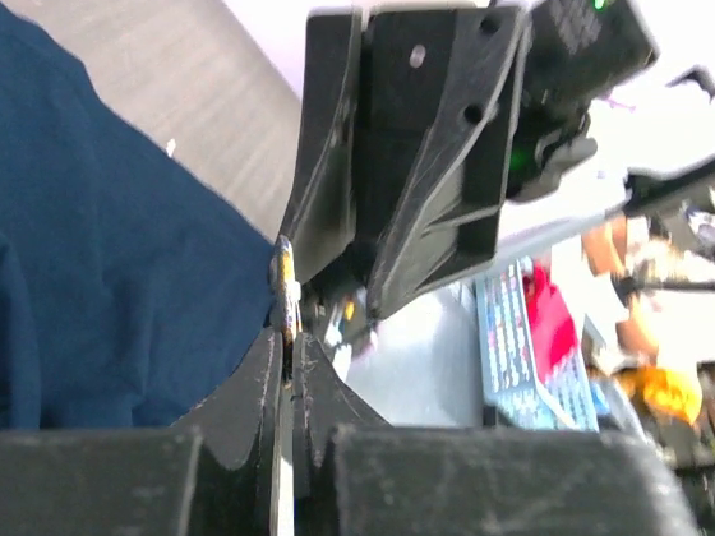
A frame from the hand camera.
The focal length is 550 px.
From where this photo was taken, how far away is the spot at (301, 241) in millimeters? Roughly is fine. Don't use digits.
Two hundred eight millimetres

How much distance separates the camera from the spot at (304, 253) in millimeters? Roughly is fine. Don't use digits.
Two hundred eleven millimetres

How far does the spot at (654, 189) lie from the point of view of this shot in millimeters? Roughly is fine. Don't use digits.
Five hundred twenty-nine millimetres

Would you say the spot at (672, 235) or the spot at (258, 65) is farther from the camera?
The spot at (672, 235)

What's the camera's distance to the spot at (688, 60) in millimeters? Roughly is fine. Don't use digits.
Six hundred eighty-six millimetres

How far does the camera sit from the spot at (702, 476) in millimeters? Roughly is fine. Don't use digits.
Two thousand nine hundred fifty millimetres

